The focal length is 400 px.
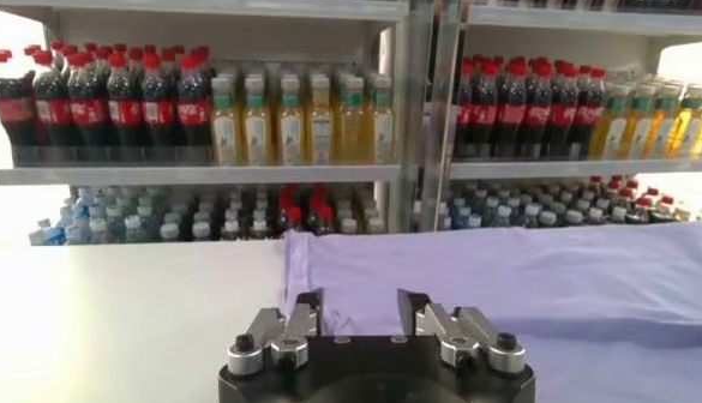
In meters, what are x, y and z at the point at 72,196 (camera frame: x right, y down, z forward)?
(-0.771, -0.015, 1.064)

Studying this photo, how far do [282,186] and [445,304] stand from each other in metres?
0.840

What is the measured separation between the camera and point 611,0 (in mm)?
964

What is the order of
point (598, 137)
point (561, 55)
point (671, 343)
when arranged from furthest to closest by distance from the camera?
point (561, 55) → point (598, 137) → point (671, 343)

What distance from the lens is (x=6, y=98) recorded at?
776mm

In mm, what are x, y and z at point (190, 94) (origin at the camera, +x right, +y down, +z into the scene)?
(-345, -230, 836)

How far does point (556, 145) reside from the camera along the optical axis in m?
1.034

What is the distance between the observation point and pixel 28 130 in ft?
2.651

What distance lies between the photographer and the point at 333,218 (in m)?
1.076

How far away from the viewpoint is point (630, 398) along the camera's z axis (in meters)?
0.239

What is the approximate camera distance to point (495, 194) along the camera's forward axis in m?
1.186

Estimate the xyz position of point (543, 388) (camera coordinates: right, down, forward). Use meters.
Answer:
(0.117, 0.114, 0.243)

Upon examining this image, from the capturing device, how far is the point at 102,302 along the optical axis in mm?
296

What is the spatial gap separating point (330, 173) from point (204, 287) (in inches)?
24.43

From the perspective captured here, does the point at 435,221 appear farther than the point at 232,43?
No

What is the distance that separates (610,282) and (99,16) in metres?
1.282

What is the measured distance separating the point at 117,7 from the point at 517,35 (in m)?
1.121

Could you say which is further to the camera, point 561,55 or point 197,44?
point 561,55

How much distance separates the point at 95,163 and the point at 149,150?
11.8 centimetres

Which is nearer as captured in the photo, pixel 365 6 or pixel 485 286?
pixel 485 286

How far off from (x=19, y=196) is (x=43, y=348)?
966 millimetres

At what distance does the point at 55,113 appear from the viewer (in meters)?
0.799

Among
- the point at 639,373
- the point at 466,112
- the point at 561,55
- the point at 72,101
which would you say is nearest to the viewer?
the point at 639,373
